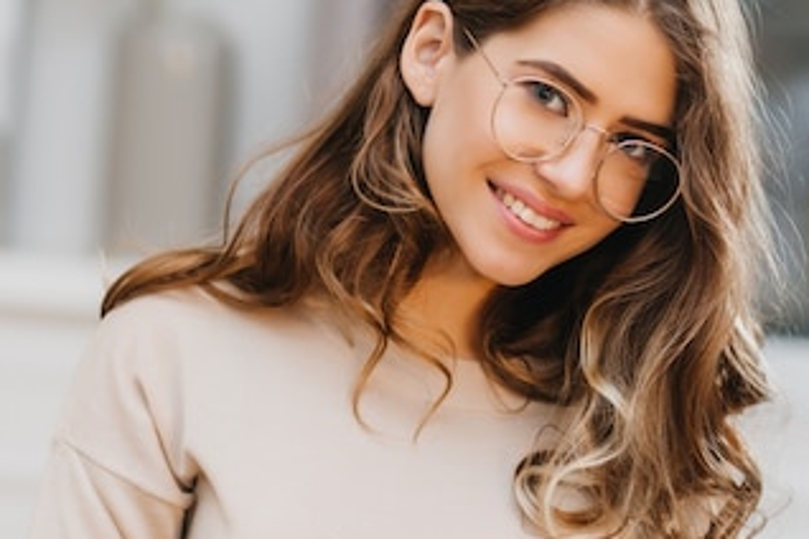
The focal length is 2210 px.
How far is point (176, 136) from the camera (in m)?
3.406
